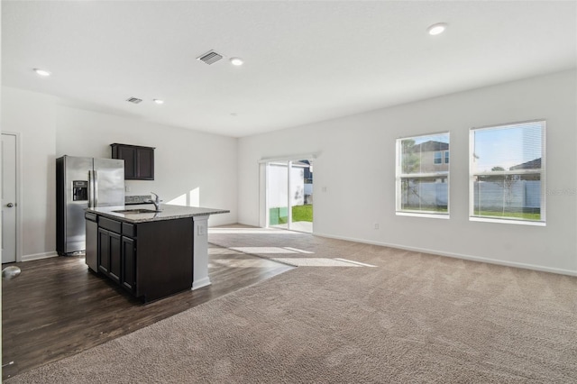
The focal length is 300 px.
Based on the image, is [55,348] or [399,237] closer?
[55,348]

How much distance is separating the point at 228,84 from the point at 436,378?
165 inches

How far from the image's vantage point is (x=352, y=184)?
615 cm

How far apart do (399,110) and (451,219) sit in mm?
2139

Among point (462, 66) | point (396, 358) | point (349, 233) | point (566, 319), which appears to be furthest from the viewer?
point (349, 233)

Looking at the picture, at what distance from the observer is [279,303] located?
10.2 ft

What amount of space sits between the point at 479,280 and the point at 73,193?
624 cm

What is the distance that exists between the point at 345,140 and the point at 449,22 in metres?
3.44

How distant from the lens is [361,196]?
19.7 feet

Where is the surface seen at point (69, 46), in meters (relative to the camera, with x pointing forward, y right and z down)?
(3.26, -2.41, -1.60)

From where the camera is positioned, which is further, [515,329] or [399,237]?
[399,237]

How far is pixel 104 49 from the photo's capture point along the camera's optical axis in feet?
10.9

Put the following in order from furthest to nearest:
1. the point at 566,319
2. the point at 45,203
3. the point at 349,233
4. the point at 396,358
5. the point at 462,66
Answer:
the point at 349,233
the point at 45,203
the point at 462,66
the point at 566,319
the point at 396,358

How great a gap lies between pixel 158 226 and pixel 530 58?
4811 millimetres

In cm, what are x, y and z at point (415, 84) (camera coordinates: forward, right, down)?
(441, 189, -160)

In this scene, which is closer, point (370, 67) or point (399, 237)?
point (370, 67)

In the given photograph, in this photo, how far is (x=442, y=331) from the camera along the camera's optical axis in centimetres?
258

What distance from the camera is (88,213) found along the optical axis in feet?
13.3

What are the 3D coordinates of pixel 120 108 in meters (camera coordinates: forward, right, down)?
(5.57, -3.17, -1.57)

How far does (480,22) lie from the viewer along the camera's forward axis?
2887 millimetres

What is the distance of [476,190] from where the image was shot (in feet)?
15.6

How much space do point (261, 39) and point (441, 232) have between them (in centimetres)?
414

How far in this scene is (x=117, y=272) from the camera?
340cm
